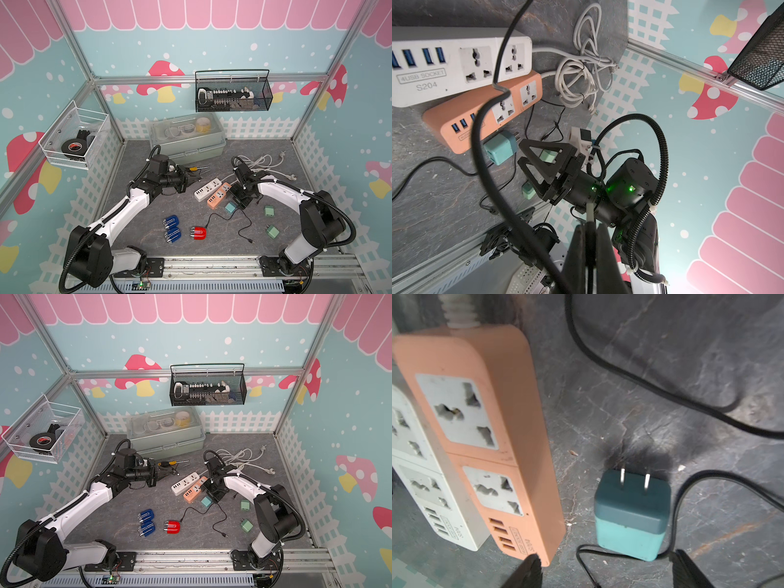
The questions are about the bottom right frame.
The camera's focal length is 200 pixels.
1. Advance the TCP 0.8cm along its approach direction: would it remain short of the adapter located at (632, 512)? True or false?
True.
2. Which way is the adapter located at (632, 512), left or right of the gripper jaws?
right
